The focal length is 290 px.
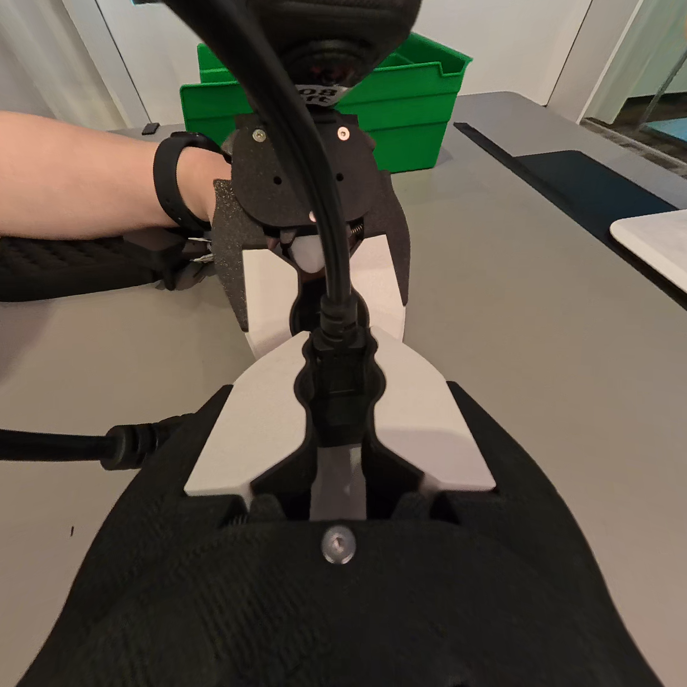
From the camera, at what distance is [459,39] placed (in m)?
2.154

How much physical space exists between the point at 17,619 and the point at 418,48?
1.964 feet

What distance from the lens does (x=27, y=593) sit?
12.9 cm

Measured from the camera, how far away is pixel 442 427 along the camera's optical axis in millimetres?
77

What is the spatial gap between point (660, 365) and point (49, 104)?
2.906 m

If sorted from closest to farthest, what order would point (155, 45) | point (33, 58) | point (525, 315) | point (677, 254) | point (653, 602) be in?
point (653, 602)
point (525, 315)
point (677, 254)
point (33, 58)
point (155, 45)

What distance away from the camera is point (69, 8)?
4.903 ft

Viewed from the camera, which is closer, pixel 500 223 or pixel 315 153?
pixel 315 153

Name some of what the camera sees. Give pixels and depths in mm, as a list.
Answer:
- black wristband [174,178]: 209 mm
- dark mat [594,186]: 335 mm
- white board [654,245]: 260 mm

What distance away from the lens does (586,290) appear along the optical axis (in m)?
0.234

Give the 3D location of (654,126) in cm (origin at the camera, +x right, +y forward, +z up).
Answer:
(249.5, 231.4, 173.9)

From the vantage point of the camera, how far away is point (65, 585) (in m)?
0.131

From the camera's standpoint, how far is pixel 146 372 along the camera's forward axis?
0.651 feet

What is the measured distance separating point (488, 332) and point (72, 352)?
0.999 feet

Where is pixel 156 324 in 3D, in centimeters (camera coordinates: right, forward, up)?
(-14.6, 22.4, 1.5)

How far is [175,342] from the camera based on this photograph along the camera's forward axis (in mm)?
213

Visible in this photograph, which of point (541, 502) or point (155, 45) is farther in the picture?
point (155, 45)

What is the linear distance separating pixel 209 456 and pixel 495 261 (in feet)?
0.899
